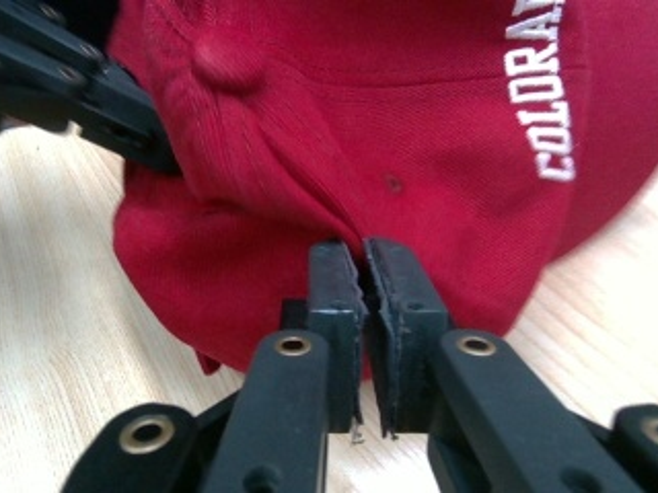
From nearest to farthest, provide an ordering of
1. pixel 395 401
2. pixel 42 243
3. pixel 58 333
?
pixel 395 401 → pixel 58 333 → pixel 42 243

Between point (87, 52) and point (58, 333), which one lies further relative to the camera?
point (58, 333)

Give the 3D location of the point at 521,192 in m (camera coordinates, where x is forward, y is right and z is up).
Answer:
(0.137, 0.059, 0.017)

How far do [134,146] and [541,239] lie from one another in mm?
134

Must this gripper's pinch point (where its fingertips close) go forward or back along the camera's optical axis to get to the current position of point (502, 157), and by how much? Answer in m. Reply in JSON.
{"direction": "forward", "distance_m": 0.022}

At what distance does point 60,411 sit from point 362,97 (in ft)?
0.56

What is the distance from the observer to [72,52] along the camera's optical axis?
140 millimetres

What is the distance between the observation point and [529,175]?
0.14 meters

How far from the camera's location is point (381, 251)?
3.86 inches

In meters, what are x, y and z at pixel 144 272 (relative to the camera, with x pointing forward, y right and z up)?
(0.142, -0.059, -0.008)

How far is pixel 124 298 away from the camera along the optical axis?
215 millimetres

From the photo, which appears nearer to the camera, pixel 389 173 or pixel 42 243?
pixel 389 173

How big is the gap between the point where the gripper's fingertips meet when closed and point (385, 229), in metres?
0.01

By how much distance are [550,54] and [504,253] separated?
0.198ft

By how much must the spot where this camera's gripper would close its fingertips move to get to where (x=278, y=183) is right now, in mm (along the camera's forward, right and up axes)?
(-13, -17, 20)

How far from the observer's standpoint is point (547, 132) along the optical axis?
0.13 metres

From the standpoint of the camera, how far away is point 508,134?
13.4 centimetres

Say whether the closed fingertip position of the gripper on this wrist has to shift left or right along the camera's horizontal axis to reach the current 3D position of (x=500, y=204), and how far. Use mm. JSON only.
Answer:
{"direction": "right", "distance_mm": 47}

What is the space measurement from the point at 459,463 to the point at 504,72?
0.11m

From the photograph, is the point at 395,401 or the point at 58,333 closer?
the point at 395,401

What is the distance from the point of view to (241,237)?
11.9 centimetres

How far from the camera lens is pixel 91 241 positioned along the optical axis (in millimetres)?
239

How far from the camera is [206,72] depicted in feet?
0.34

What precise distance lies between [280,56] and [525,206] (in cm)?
8.7

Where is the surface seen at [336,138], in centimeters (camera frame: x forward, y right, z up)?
(13.4, 0.2, 3.2)

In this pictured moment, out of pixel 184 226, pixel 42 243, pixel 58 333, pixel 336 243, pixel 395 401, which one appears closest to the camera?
pixel 395 401

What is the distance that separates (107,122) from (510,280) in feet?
0.43
